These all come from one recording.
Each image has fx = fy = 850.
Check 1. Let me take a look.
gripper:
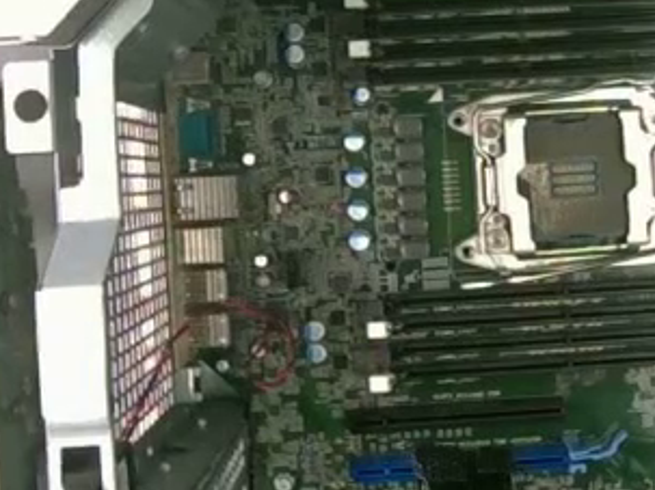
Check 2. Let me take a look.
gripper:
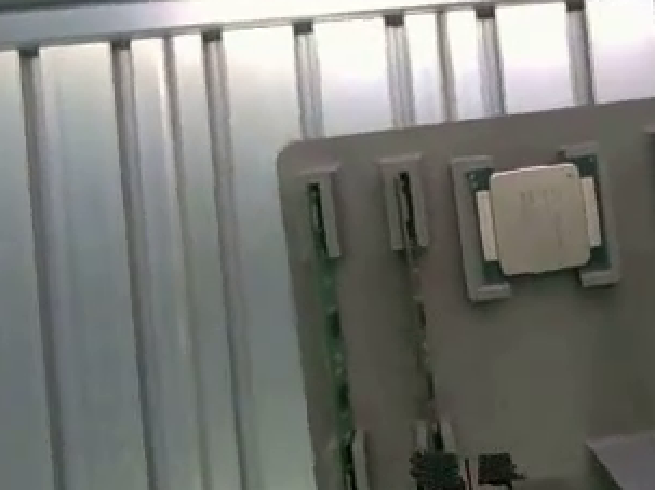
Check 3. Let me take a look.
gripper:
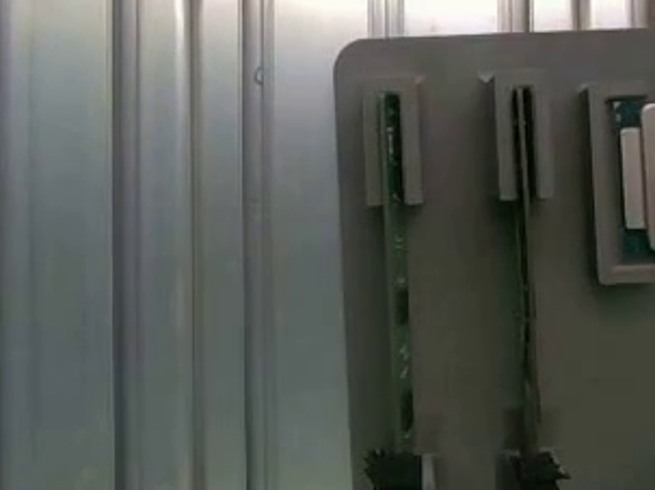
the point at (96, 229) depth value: 0.264 m.
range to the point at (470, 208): 0.249 m.
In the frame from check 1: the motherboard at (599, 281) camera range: 0.354 m.
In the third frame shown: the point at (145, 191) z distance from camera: 0.263 m.
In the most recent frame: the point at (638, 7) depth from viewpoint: 0.249 m.
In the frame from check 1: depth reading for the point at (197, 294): 0.351 m.
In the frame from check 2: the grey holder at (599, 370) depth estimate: 0.357 m.
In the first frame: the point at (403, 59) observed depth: 0.353 m.
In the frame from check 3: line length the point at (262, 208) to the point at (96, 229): 0.050 m.
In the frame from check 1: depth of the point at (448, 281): 0.361 m.
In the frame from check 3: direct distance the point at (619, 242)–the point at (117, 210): 0.149 m.
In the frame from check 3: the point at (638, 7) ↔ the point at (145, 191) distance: 0.161 m.
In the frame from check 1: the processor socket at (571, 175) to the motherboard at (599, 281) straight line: 0.047 m.
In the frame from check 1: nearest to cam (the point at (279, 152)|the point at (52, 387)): The point at (52, 387).
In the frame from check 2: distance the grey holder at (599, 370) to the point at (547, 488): 0.054 m.
